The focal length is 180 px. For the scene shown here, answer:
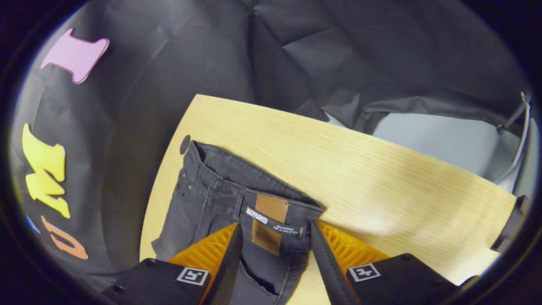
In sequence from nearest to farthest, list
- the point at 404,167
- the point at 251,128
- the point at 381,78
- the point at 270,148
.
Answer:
1. the point at 404,167
2. the point at 270,148
3. the point at 251,128
4. the point at 381,78

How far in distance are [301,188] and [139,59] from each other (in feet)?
1.924

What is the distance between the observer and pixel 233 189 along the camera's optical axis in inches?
8.00

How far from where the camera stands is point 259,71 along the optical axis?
619 millimetres

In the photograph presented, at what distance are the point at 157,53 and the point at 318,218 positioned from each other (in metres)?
0.618

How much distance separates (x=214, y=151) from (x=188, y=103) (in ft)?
1.271

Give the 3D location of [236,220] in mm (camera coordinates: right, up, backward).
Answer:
(-40, -89, -188)

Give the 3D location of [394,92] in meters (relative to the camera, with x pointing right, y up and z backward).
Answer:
(0.596, 0.330, -0.658)

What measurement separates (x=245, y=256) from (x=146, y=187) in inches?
22.28

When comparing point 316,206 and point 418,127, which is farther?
point 418,127

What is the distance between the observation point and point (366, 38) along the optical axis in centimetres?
43.2

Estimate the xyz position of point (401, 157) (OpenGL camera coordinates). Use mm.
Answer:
(110, -5, -120)

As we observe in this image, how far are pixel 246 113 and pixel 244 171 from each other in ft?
0.419

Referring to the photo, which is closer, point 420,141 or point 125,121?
point 125,121

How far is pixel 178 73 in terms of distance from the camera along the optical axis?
46.1cm

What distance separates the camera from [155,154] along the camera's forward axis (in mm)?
518

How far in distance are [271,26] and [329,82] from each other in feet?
1.328

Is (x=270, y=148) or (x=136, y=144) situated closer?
(x=270, y=148)

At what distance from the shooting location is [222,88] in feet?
1.883

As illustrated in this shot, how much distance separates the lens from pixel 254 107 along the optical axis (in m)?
0.281

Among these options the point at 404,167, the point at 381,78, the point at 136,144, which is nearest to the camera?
the point at 404,167

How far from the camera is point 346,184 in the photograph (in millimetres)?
145

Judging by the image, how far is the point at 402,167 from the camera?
11.7 cm
